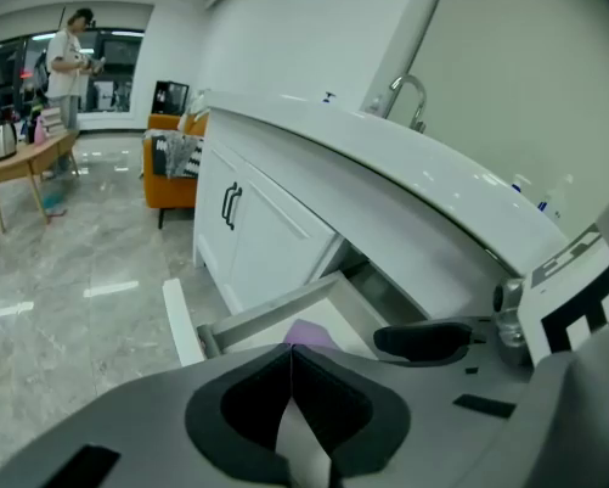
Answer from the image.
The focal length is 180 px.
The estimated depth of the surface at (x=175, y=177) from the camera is 80.2 cm.
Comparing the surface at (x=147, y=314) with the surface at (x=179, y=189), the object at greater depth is the surface at (x=179, y=189).
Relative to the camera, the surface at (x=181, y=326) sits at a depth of 11.0 cm.
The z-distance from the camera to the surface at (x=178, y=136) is 73.5 cm.
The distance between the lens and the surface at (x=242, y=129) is 38.2 cm.
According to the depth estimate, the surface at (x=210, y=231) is 60.2 cm from the camera.
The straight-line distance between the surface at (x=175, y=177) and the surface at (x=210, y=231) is 49.7 cm.
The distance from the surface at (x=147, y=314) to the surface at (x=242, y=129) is 75.5 cm.
